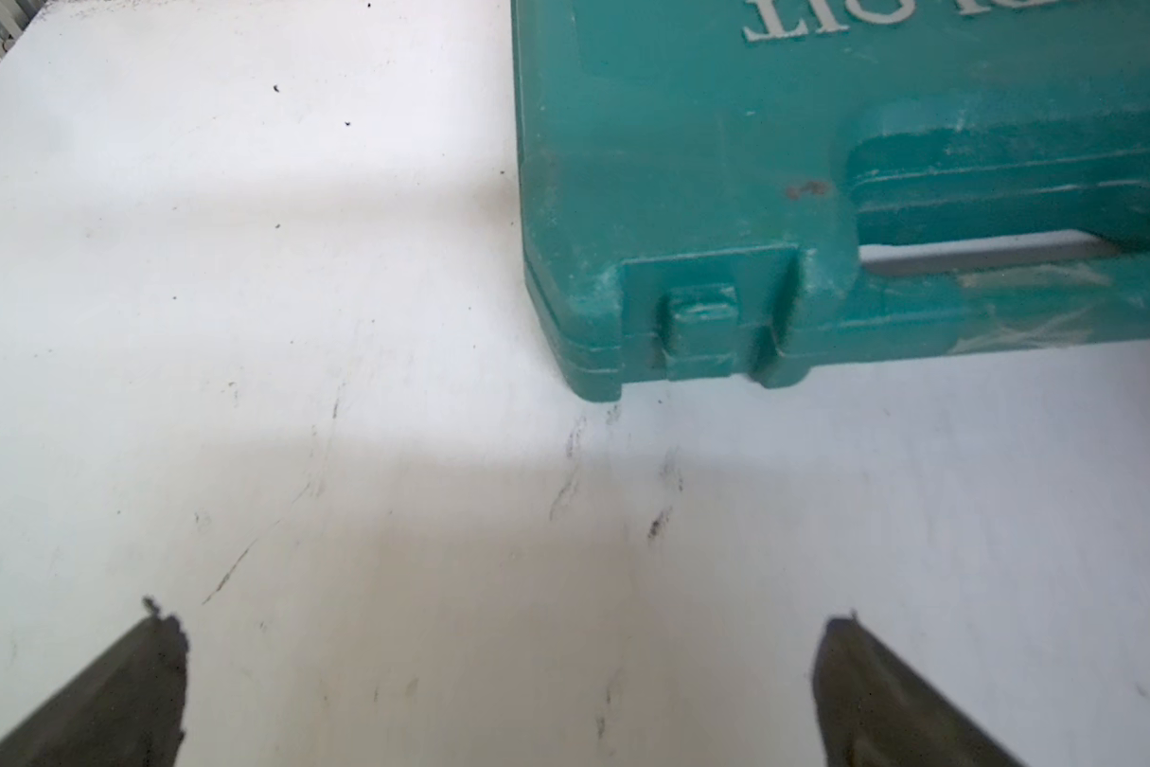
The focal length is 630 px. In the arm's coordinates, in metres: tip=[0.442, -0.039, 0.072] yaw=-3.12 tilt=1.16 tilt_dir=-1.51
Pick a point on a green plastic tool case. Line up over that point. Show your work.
Green plastic tool case: pixel (1061, 13)
Spot straight below the gripper: (525, 715)
Gap right in the picture ≈ 0.146 m
Gap up in the picture ≈ 0.133 m
Picture right, in the arm's axes = (cos(yaw), sin(yaw)) = (cos(-3.12), sin(-3.12)) = (-1.000, -0.022)
Picture up, in the arm's axes = (-sin(yaw), cos(yaw)) = (0.022, -1.000)
Move = gap right × picture right + gap up × picture up = 0.146 × (-1.000, -0.022) + 0.133 × (0.022, -1.000) = (-0.143, -0.136) m
Target = tip + move = (0.442, -0.039) + (-0.143, -0.136) = (0.299, -0.175) m
Length of the move = √((-0.143)² + (-0.136)²) = 0.197 m
Lined up to begin with (within 0.02 m)? 0.197 ≥ 0.02, so no
